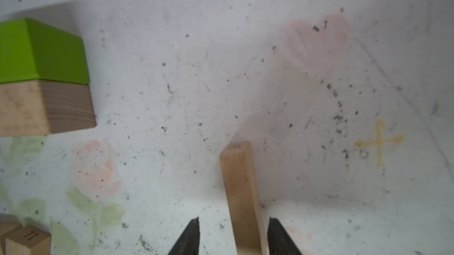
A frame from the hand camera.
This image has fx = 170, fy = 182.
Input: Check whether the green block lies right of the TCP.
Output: nope
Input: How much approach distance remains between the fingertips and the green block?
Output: 4.1 cm
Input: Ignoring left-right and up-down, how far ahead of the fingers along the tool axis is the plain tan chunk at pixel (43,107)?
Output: 3.0 cm
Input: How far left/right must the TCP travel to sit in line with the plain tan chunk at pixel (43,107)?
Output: left by 10.6 cm
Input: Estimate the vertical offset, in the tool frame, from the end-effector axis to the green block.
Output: up by 8.3 cm
